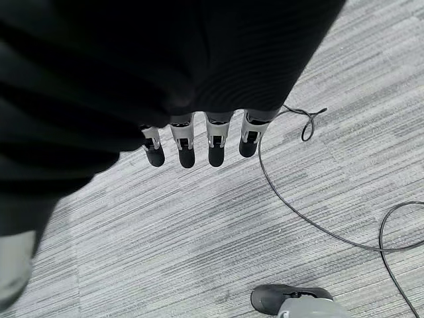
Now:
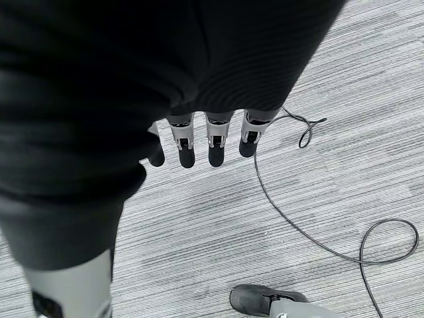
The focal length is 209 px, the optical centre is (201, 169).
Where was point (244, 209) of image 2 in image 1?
[255, 209]
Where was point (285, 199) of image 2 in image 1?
[295, 194]
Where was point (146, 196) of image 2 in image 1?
[159, 207]
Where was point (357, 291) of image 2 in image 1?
[381, 281]
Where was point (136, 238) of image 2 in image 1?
[154, 249]
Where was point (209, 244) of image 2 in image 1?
[224, 247]
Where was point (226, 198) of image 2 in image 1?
[236, 200]
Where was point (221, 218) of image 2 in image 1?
[233, 220]
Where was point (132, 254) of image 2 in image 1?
[151, 264]
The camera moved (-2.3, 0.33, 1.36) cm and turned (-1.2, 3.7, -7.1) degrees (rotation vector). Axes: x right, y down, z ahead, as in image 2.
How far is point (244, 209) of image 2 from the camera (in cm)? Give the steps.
Match in image 1: (255, 209)
Lens distortion: small
Without the rotation = (255, 209) rotated by (1.2, -3.7, 7.1) degrees = (236, 209)
Disparity in x = 236 - 244 = -8 px, too small to triangulate
Depth by eye ~ 61.0 cm
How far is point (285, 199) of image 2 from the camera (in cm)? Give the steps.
Match in image 1: (295, 194)
Lens distortion: small
Without the rotation = (295, 194) rotated by (1.2, -3.7, 7.1) degrees = (276, 199)
Disparity in x = 276 - 285 = -9 px, too small to triangulate
Depth by eye ~ 60.0 cm
